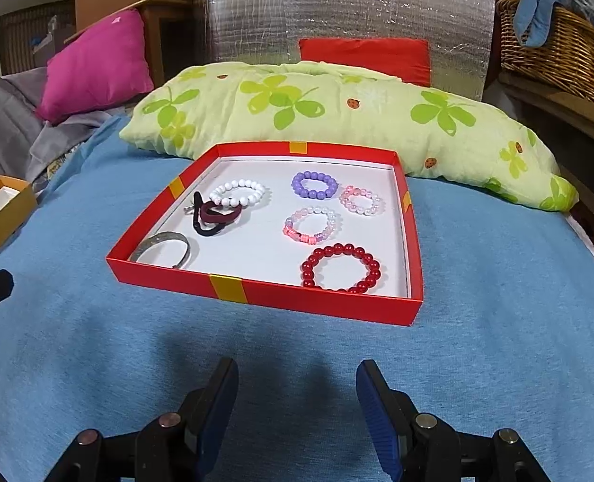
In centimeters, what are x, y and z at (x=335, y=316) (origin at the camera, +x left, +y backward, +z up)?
(-2.8, -20.5, -5.5)

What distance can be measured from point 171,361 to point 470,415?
0.684 feet

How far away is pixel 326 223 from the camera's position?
0.945 feet

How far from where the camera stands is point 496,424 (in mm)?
129

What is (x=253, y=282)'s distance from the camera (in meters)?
0.20

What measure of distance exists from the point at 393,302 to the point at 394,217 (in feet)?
0.46

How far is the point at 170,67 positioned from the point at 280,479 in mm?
1150

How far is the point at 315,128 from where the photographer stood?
1.325ft

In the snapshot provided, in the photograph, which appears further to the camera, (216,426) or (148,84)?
(148,84)

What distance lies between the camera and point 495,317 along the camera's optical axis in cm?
20.3

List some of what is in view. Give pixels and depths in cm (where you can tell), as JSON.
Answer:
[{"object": "green clover-print pillow", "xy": [337, 111], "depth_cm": 39.9}, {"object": "shallow red cardboard tray", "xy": [318, 298], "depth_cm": 19.5}, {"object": "pink-and-clear bead bracelet", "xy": [314, 227]}, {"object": "silver metal bangle", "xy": [167, 246]}, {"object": "dark red bead bracelet", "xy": [342, 269]}]

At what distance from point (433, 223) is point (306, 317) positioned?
0.20 meters

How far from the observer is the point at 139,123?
0.44m

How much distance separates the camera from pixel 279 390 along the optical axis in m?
0.16

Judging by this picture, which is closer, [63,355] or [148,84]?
[63,355]

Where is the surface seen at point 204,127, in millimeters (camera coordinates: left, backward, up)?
(147, -430, 187)

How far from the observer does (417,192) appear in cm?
36.3

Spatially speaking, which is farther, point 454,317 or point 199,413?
point 454,317
